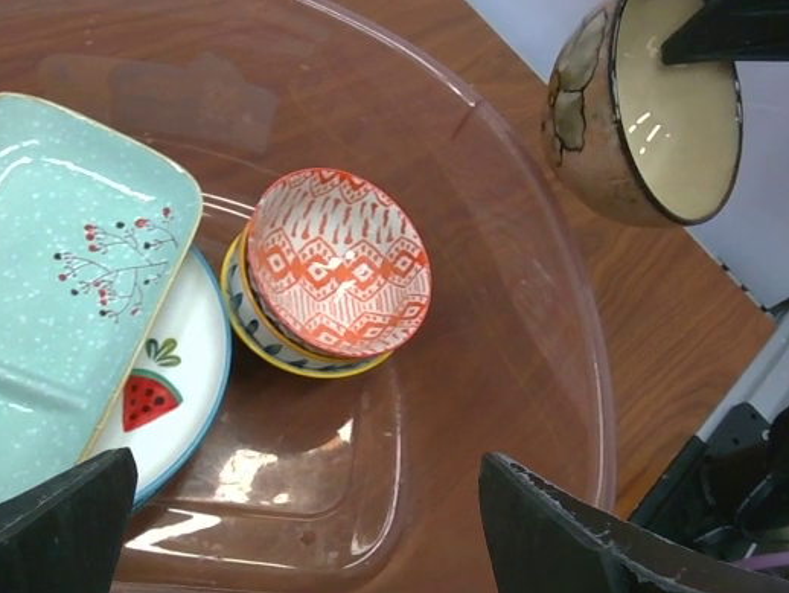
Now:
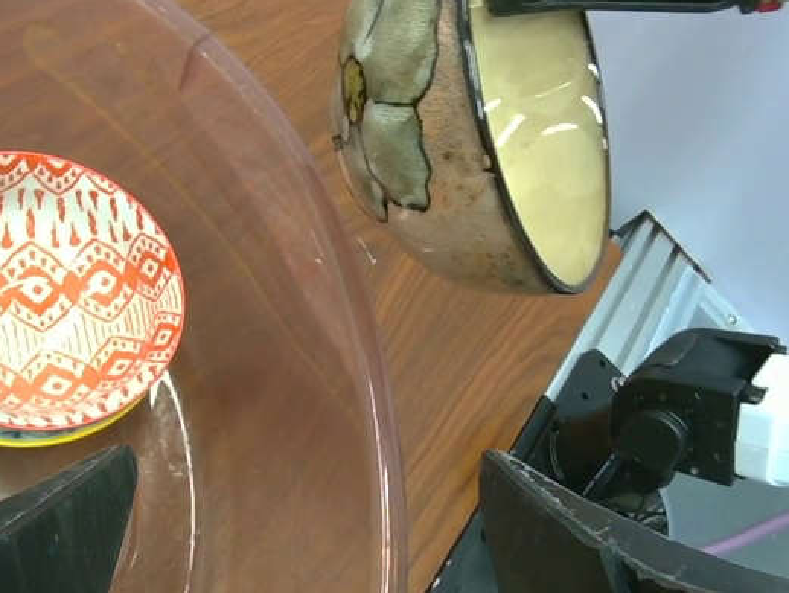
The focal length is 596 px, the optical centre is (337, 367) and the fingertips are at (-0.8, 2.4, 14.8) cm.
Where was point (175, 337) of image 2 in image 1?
[422, 312]
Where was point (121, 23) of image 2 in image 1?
[420, 89]
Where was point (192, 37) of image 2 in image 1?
[471, 100]
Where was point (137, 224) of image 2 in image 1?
[401, 230]
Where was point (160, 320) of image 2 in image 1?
[409, 300]
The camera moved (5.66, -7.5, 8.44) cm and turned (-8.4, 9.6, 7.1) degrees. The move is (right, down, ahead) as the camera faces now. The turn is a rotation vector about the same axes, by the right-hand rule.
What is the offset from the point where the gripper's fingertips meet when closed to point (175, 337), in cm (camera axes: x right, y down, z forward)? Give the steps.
In image 1: (422, 312)
Lens distortion: small
Corrected for the turn = (422, 312) rotated by (8.4, -9.6, -7.1) degrees = (309, 219)
Shift in x = 309 - 175 = 134 px
Pixels from centre = 309 - 337 = -28 px
Depth = (focal length × move right - pixels from centre × move ahead) / shift = (596 × 5.66 - (-28) × 8.44) / 134 = (3373.36 - (-236.32)) / 134 = 3609.68 / 134 = 26.9 cm
Right of the camera = (x - centre x) × depth / focal length = (175 - 337) × 26.9 / 596 = -7.3 cm
Down from the camera = (y - centre y) × depth / focal length = (337 - 367) × 26.9 / 596 = -1.4 cm
From the fingertips = (right, down, depth) - fingertips = (-7.3, -1.4, 26.9) - (-0.8, 2.4, 14.8) = (-6.5, -3.8, 12.1) cm
Between the fingers? no
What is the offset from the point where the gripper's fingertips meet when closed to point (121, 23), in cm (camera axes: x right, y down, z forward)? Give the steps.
In image 1: (420, 89)
Lens distortion: small
Corrected for the turn = (420, 89) rotated by (8.4, -9.6, -7.1) degrees = (279, -27)
Shift in x = 279 - 121 = 158 px
Pixels from centre = 279 - 337 = -58 px
Depth = (focal length × move right - pixels from centre × move ahead) / shift = (596 × 5.66 - (-58) × 8.44) / 158 = (3373.36 - (-489.52)) / 158 = 3862.88 / 158 = 24.4 cm
Right of the camera ≈ -9.0 cm
Down from the camera ≈ -14.3 cm
From the fingertips = (right, down, depth) - fingertips = (-9.0, -14.3, 24.4) - (-0.8, 2.4, 14.8) = (-8.2, -16.7, 9.6) cm
Between the fingers? no
